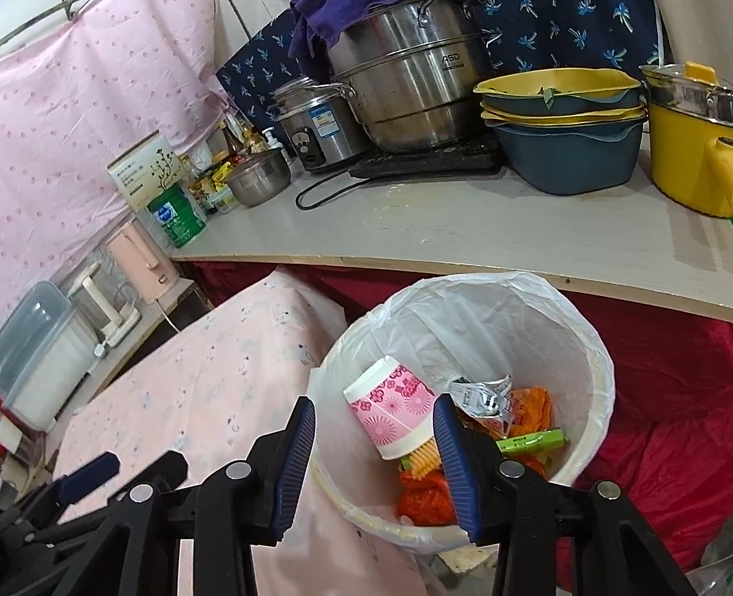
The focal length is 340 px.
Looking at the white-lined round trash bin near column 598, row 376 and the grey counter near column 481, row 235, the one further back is the grey counter.
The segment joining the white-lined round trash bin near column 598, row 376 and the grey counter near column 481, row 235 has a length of 210 millimeters.
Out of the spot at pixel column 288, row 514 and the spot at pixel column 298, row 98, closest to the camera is the spot at pixel column 288, row 514.
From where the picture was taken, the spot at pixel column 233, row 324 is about 481 millimeters away.
